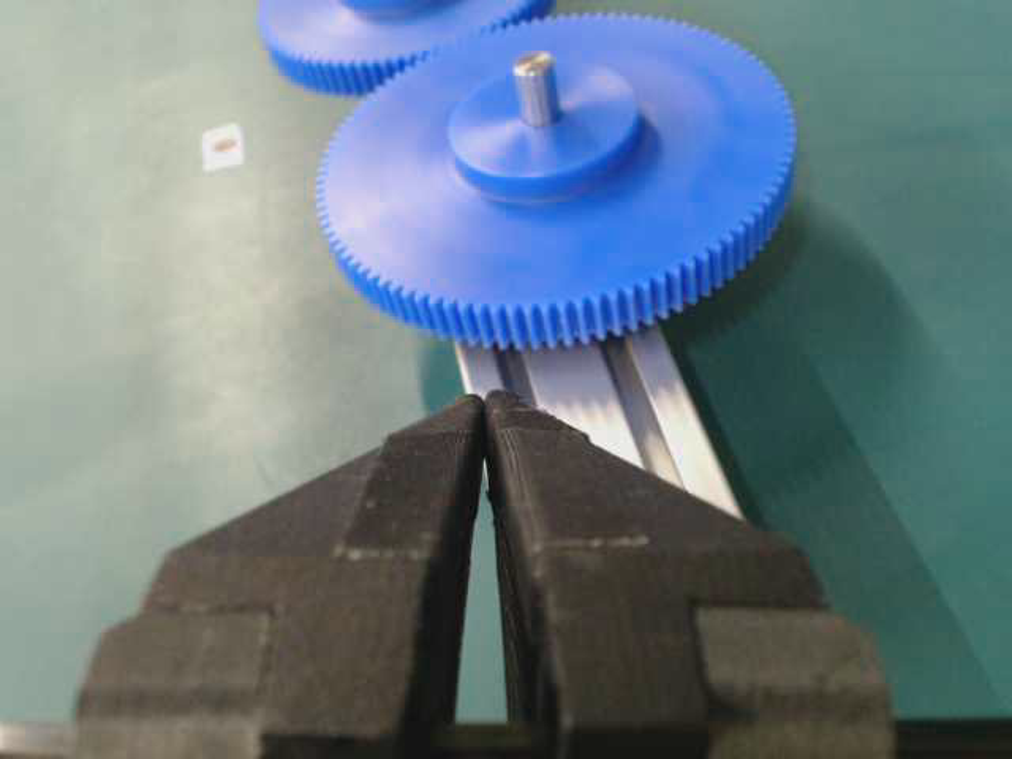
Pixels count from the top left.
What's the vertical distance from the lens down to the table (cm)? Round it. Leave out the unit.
24
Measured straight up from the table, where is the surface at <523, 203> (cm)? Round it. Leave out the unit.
5
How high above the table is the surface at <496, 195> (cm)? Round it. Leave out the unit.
5
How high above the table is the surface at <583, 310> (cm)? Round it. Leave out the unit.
5
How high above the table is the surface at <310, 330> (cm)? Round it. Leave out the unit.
0
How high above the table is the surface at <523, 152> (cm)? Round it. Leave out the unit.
6
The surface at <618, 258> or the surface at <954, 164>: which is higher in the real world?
surface at <618, 258>
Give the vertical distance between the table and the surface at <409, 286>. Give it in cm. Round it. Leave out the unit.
5
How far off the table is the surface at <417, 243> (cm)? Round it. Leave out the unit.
5
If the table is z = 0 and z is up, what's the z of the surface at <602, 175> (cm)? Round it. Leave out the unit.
6
